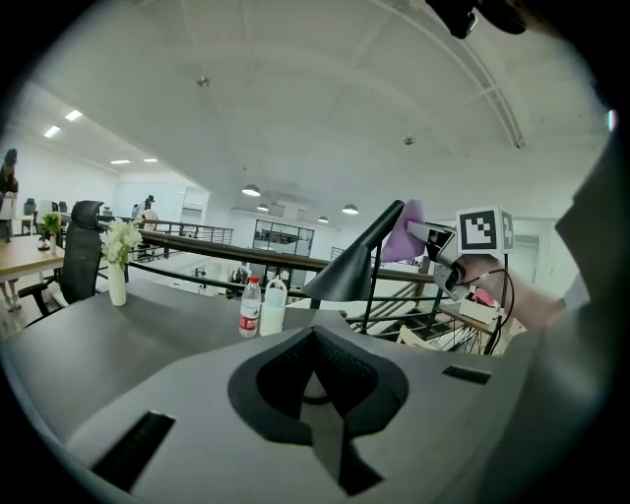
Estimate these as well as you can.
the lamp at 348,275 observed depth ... 0.3 m
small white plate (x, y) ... small white plate not found
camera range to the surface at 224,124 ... 2.2 m
